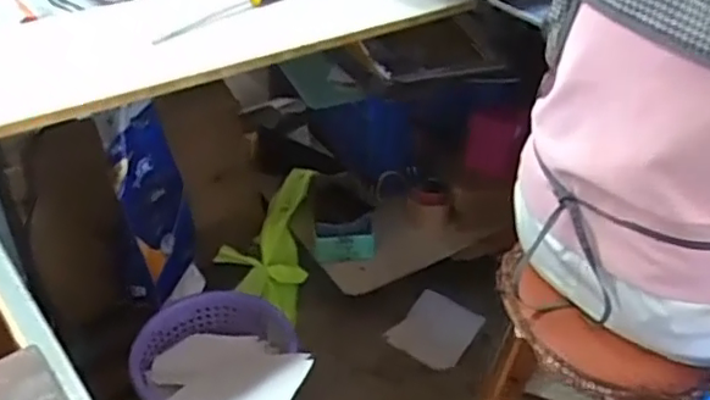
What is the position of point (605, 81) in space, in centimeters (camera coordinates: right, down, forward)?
(26.2, -12.4, 74.4)

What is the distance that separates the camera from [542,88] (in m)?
0.902

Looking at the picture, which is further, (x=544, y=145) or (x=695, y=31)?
(x=544, y=145)

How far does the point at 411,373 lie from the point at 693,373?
86.9cm

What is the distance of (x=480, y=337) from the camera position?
5.718 ft

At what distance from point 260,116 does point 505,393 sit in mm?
1329

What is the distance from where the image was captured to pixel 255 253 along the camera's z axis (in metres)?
1.773

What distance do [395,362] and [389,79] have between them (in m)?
0.665

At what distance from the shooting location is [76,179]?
1471 mm

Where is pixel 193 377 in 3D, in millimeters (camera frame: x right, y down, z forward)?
(-293, 322, 1292)

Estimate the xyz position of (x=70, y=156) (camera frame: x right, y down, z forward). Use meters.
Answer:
(-0.578, -0.088, 1.445)

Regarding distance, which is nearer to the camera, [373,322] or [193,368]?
[193,368]

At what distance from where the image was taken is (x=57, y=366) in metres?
0.630

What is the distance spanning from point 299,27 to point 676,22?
2.892ft

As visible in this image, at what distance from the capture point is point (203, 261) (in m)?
1.765

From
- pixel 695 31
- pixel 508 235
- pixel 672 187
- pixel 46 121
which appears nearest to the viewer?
pixel 695 31

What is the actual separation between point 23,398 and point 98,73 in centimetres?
91.4

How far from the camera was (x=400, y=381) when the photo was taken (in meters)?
1.652

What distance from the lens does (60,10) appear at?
4.517 feet

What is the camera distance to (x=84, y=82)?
1.371m

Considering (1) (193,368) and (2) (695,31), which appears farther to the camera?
(1) (193,368)

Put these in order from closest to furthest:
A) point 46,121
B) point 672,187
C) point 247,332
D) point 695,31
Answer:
point 695,31
point 672,187
point 46,121
point 247,332

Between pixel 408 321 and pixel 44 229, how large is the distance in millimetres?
841
